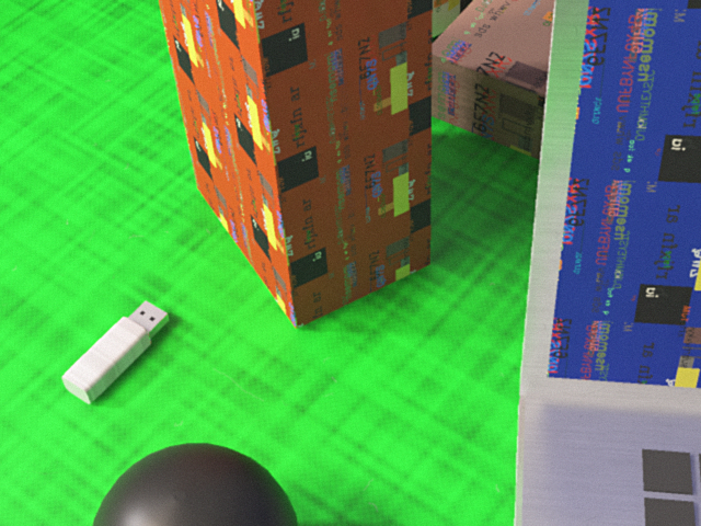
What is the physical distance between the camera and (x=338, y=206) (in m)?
0.433

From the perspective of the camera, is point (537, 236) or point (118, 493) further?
point (537, 236)

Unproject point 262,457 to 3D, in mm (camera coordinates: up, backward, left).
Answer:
(-71, -433, 32)

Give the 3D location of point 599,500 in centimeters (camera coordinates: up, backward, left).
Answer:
(-8.0, -40.2, -8.4)

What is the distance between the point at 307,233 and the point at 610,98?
13.0 centimetres

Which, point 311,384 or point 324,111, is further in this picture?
point 311,384

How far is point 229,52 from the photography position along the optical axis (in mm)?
392

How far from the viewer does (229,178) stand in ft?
1.520

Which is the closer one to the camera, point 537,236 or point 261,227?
point 537,236

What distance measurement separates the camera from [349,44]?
0.381 metres

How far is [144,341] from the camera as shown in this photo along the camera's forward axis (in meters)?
0.461

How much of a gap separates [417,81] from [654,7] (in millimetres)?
100

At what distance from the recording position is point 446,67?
0.519 metres

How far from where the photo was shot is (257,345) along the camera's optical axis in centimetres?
46.6

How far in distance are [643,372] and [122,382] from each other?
195 millimetres

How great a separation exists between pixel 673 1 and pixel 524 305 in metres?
0.170

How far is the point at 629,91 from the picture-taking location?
34.9 centimetres
